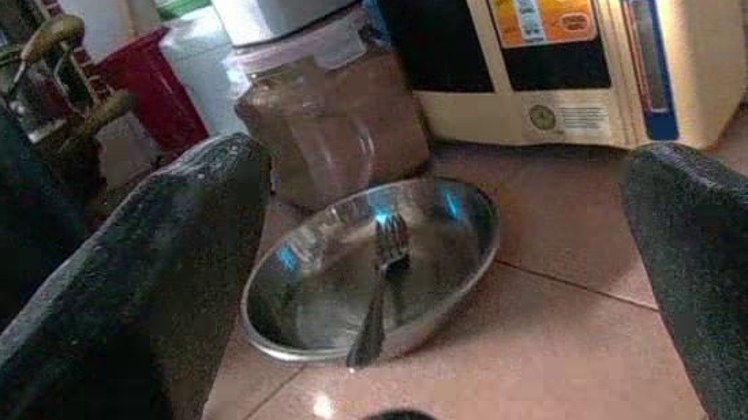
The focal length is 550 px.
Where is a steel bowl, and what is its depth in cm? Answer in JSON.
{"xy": [310, 285], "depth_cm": 35.6}
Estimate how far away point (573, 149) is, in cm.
40.2
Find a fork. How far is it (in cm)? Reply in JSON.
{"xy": [392, 235], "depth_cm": 37.6}
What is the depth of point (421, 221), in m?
0.378
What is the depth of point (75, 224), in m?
0.347
